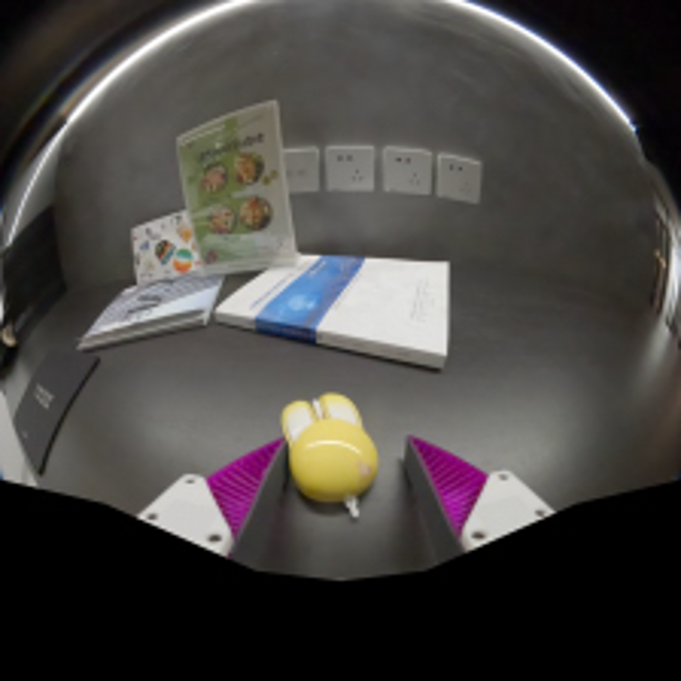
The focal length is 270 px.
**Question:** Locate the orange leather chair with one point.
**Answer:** The camera can't see the orange leather chair from here.

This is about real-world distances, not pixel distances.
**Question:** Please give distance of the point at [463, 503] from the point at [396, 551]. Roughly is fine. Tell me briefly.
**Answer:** Roughly 88 mm.

